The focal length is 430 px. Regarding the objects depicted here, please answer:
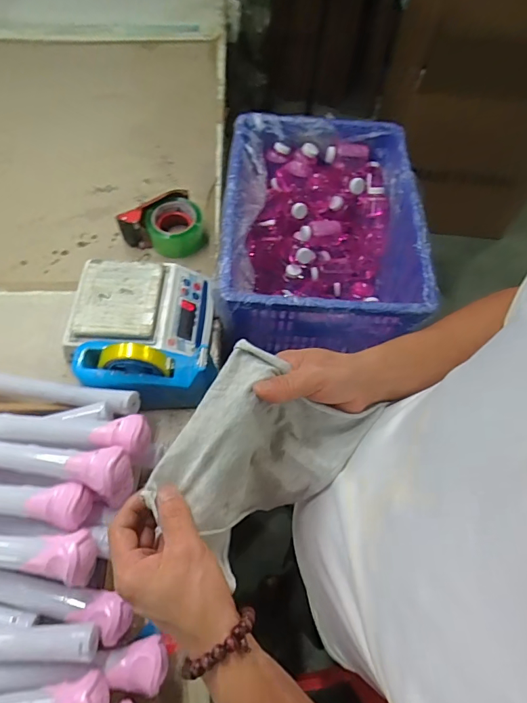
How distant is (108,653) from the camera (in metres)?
0.465

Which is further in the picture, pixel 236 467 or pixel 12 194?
pixel 12 194

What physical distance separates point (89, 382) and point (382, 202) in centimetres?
68.6

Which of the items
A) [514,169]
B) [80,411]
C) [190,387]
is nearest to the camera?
[80,411]

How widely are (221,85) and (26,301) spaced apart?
76.0cm

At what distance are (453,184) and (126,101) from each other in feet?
3.897

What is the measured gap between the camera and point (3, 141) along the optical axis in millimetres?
1017

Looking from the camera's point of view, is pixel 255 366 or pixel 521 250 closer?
pixel 255 366

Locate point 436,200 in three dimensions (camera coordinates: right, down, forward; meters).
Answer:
(0.678, -0.593, 1.684)

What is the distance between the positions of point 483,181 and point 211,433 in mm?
1709

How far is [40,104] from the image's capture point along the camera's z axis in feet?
3.503

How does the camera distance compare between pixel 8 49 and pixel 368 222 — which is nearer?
pixel 368 222

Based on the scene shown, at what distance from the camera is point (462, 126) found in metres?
1.489

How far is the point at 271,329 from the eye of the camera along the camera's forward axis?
75.7 centimetres

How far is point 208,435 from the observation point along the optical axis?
0.346 metres

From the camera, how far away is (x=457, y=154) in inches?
61.09

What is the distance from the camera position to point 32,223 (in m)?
0.859

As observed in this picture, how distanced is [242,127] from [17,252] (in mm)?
509

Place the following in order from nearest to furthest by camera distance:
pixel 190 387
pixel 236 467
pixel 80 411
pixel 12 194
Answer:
pixel 236 467 → pixel 80 411 → pixel 190 387 → pixel 12 194

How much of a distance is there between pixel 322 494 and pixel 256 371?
12.9cm

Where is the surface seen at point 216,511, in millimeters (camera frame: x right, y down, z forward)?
(-37, 127, 342)

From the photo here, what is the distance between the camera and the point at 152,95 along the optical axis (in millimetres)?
1152

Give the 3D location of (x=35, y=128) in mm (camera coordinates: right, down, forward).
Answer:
(-551, -540, 1040)
